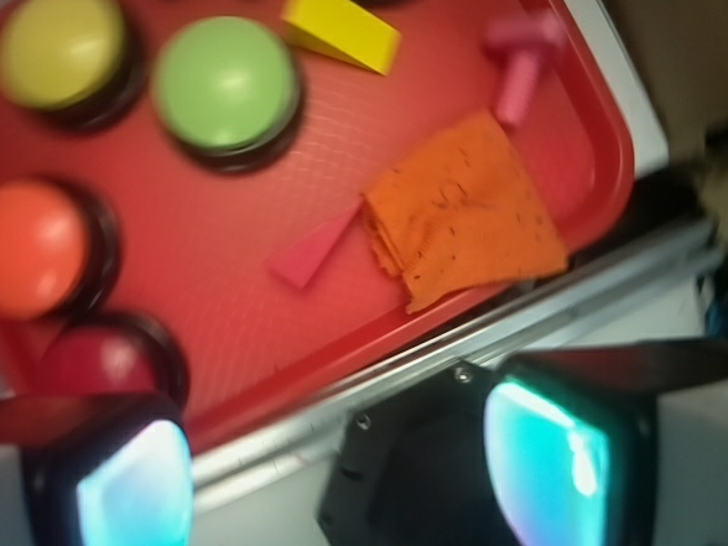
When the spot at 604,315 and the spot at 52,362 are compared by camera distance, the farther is the spot at 604,315.
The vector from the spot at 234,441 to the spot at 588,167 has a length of 11 inches.
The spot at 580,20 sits 11 inches from the camera.
